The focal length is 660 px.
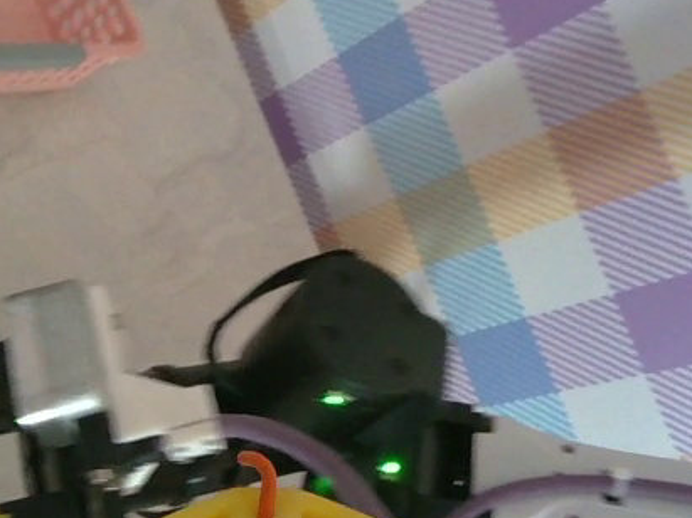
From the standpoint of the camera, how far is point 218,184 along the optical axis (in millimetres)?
632

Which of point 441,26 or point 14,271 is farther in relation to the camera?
point 441,26

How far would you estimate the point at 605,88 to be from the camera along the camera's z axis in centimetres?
65.6

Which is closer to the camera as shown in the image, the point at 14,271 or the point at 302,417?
the point at 302,417

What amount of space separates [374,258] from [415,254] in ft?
0.169

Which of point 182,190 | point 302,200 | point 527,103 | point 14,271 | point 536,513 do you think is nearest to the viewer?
point 536,513

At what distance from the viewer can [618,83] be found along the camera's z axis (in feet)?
2.135

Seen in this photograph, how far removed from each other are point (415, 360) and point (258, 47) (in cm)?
65.0

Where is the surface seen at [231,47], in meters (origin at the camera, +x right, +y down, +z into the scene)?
(-0.128, -0.234, 0.728)

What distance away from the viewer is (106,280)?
1.593ft

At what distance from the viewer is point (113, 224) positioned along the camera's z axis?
0.509 meters

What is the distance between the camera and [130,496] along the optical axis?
237 millimetres

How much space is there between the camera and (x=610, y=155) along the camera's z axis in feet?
2.187

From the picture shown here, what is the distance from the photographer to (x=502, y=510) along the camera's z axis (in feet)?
0.952

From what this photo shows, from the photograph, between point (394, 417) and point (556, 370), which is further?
point (556, 370)

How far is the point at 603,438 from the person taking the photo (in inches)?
28.64

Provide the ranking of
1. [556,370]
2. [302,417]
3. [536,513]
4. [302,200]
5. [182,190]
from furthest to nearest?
[302,200] → [556,370] → [182,190] → [536,513] → [302,417]

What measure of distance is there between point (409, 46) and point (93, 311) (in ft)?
2.004

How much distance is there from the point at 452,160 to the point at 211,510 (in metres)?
0.681

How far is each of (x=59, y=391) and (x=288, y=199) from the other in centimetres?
56.3

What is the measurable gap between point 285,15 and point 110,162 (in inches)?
13.89

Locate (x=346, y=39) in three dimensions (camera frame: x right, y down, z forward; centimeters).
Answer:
(-0.2, -24.8, 75.8)

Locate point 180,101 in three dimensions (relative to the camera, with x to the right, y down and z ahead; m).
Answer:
(-0.160, -0.152, 0.628)
